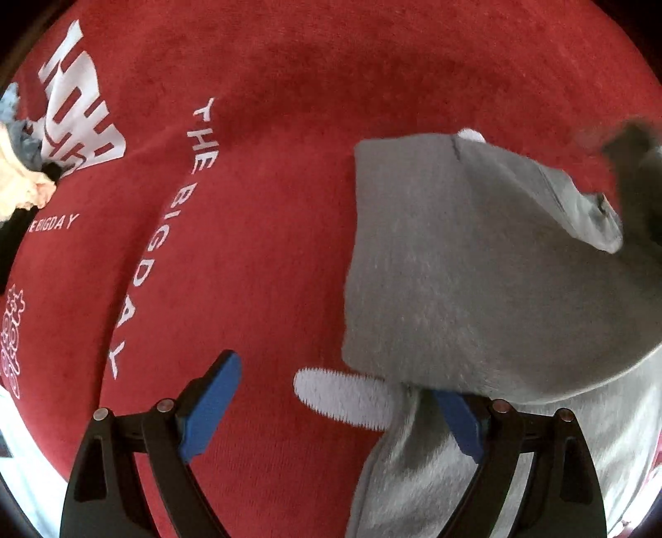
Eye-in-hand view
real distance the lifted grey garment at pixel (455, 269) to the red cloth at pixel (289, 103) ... 18.3 centimetres.
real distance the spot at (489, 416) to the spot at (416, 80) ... 21.1 centimetres.
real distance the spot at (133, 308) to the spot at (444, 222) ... 23.7 centimetres.
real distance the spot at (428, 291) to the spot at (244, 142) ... 20.9 centimetres.
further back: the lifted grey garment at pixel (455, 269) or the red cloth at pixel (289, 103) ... The red cloth.
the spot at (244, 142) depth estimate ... 20.7 centimetres.
